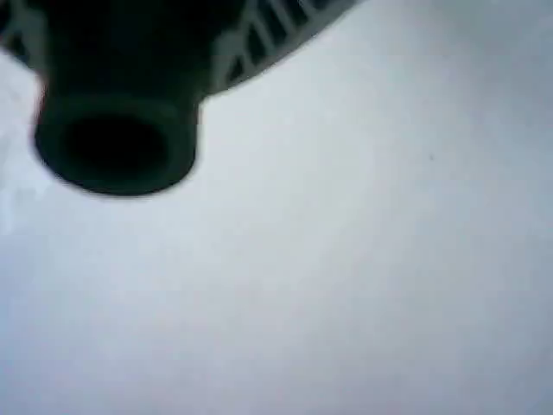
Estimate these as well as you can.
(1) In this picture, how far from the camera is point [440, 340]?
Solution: 281 millimetres
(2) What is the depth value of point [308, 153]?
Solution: 246 millimetres
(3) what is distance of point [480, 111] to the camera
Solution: 248 millimetres
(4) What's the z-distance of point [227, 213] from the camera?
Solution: 251 millimetres
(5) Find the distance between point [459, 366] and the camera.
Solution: 287 millimetres
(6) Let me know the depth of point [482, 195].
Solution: 260 millimetres
